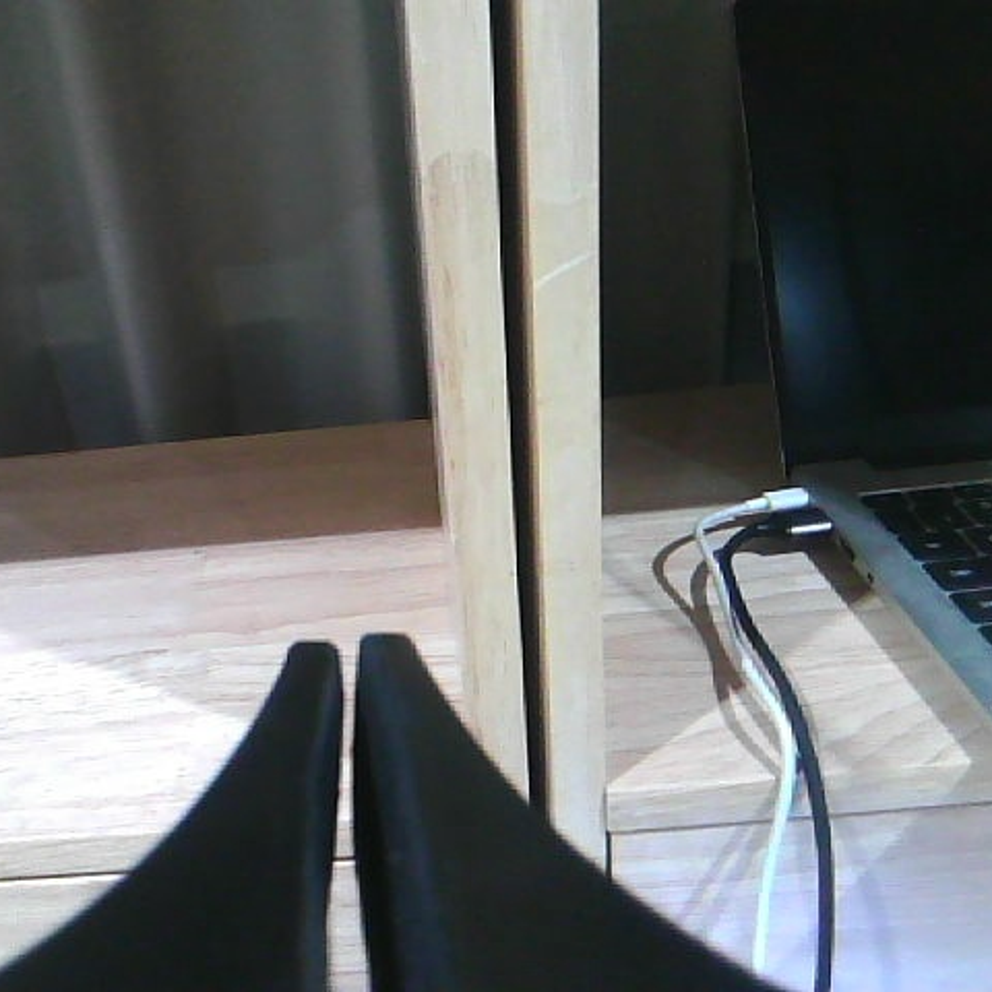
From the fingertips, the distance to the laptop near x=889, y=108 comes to 44.8 cm.
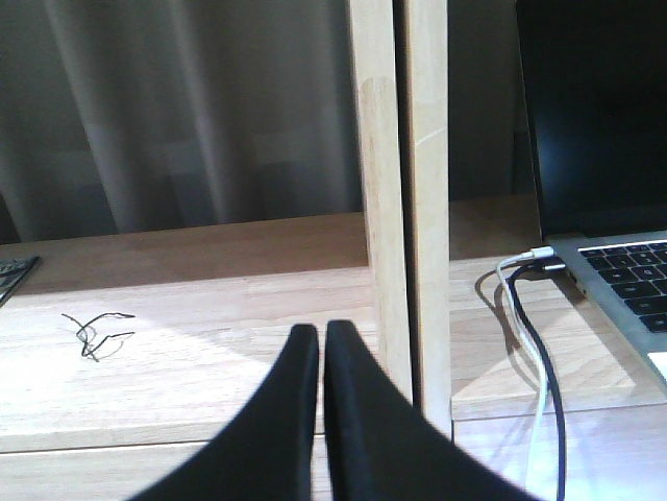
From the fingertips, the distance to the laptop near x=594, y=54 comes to 44.9 cm.
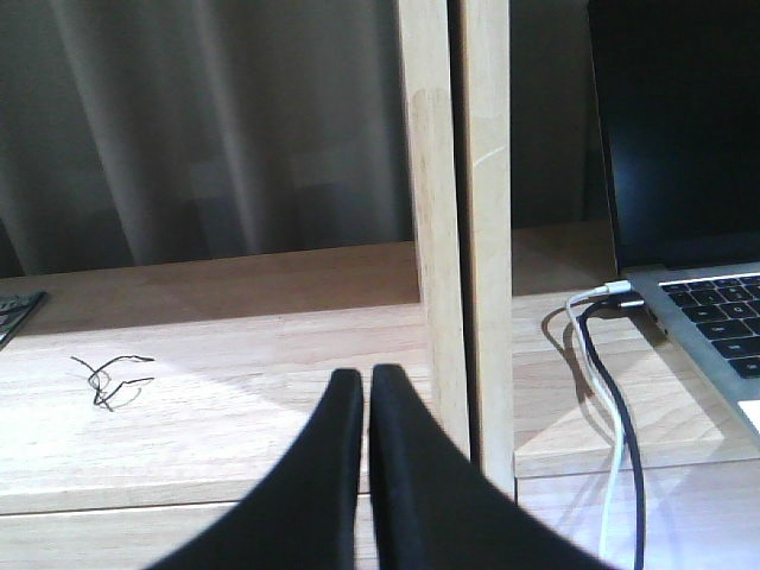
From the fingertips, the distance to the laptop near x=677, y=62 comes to 44.9 cm.
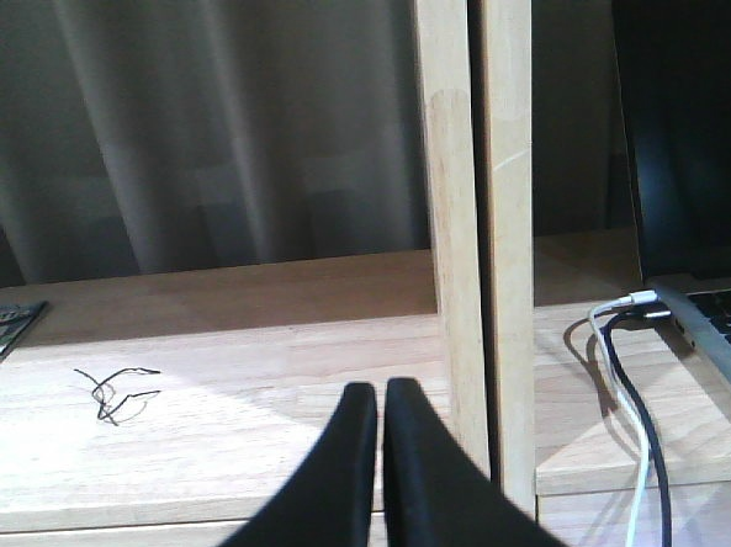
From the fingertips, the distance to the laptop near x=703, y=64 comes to 44.6 cm.
